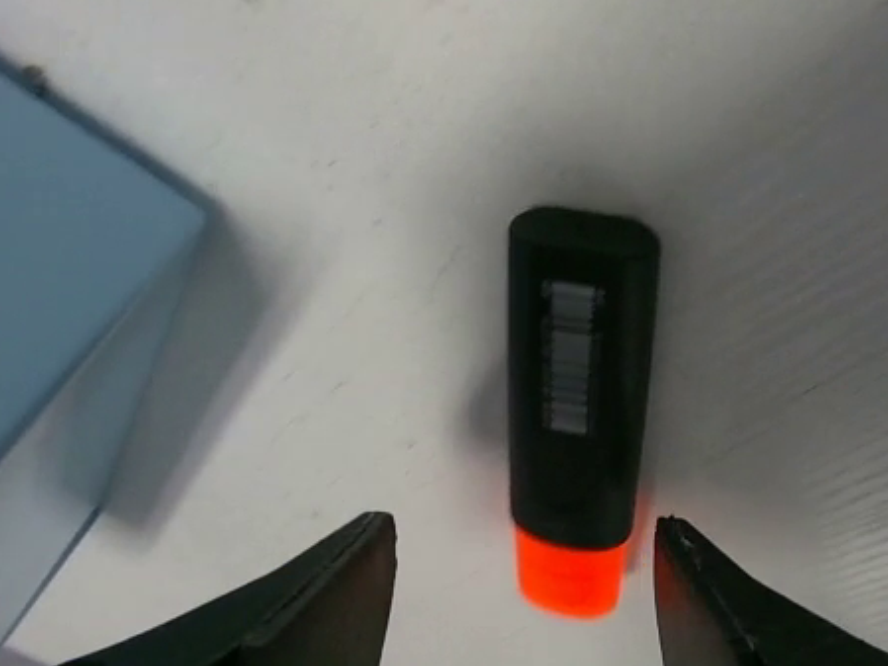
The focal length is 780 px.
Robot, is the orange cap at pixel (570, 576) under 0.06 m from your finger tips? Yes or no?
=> Yes.
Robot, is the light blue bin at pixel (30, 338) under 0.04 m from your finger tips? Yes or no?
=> No.
